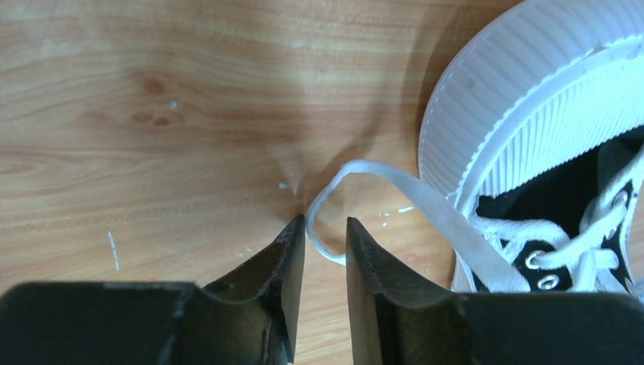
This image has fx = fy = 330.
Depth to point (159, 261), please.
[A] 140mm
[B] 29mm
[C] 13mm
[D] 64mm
A
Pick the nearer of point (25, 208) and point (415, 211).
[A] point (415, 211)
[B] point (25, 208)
B
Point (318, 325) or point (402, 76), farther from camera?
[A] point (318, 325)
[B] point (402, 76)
A
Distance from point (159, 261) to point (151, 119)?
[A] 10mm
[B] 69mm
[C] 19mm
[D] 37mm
B
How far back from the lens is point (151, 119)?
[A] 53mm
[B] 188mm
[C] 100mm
C
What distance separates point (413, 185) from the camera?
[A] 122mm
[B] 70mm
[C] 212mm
A
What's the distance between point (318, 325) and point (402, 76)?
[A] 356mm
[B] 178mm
B
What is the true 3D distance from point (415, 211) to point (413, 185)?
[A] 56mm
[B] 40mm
A
